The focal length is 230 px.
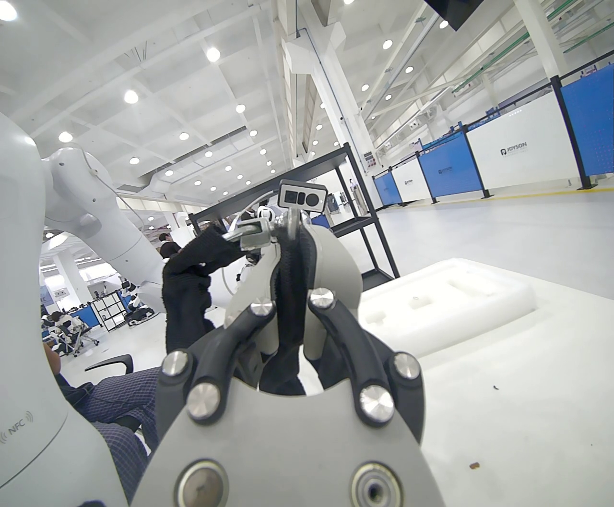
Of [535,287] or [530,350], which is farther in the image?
[535,287]

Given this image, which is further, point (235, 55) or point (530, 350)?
point (235, 55)

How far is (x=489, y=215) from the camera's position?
108.86 inches

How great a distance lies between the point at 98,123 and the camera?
15.740 ft

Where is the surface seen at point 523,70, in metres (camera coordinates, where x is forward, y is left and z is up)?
(4.089, -4.741, 3.638)

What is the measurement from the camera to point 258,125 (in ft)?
24.225

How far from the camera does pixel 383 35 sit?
5161 mm

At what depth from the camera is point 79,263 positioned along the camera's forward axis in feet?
19.890

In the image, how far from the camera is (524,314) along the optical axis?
33.2 centimetres

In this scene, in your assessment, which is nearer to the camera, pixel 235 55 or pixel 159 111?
pixel 235 55

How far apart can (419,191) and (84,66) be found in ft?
21.400

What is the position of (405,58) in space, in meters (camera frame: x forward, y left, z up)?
(4.735, -2.466, 4.137)

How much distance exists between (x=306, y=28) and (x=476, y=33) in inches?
141.72

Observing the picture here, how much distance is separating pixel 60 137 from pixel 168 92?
246.0 cm

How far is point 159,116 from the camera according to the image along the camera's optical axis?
540.4 cm

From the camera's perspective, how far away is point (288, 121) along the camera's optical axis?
726.9 cm

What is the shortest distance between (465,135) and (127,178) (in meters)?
8.582

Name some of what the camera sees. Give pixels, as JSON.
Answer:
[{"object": "black cloth pouch", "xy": [186, 278]}]
